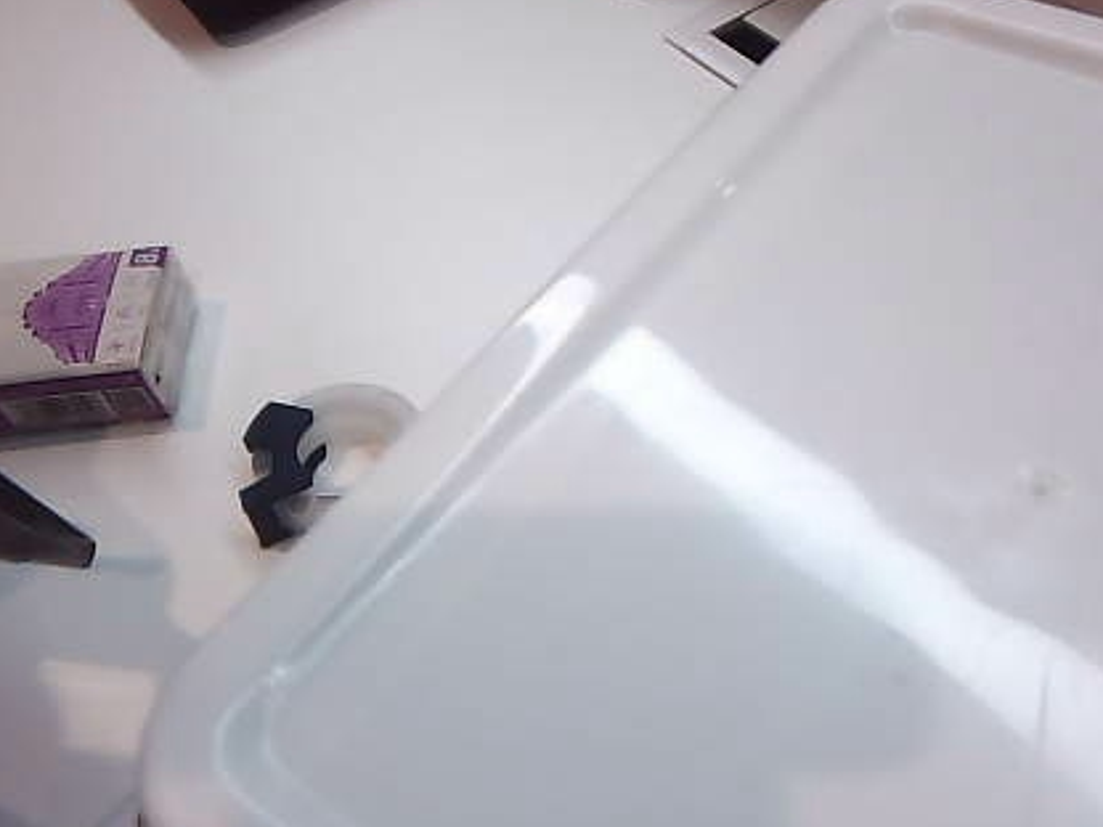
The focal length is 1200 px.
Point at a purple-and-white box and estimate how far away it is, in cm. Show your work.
Location: (57, 343)
Opposite edges: (38, 264), (56, 427)
Apparent size = sqrt((56 - 38)**2 + (427 - 264)**2) = 164 px
Physical size ~ 5.3 cm
Depth = focal length * physical size / apparent size = 1200 * 5.3 / 164 = 38.8 cm
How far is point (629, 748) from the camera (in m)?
0.12
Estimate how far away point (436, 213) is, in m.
0.42
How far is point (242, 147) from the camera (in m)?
0.45
